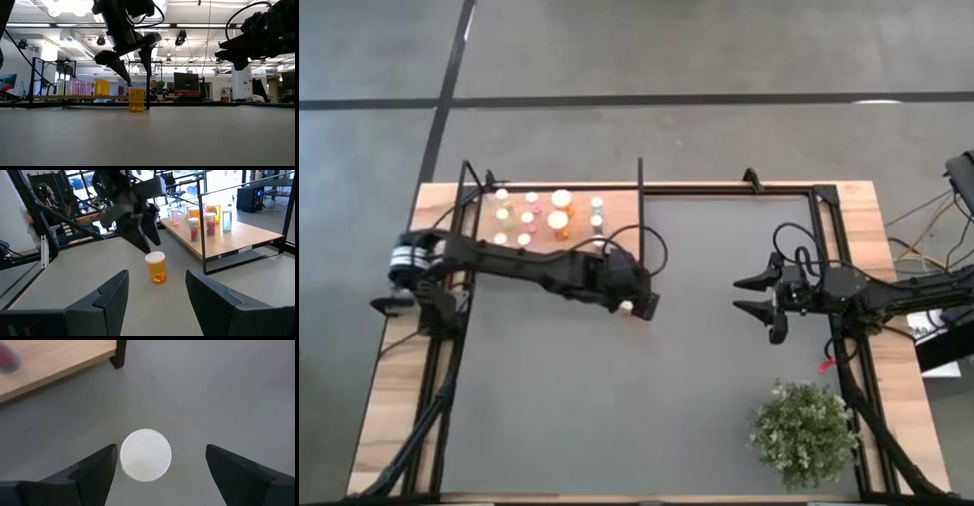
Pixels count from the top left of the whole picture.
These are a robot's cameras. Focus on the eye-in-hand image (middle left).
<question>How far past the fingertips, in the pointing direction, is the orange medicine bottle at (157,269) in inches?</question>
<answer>8.2 inches.</answer>
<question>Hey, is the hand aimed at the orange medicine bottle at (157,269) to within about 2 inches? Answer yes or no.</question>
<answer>No.</answer>
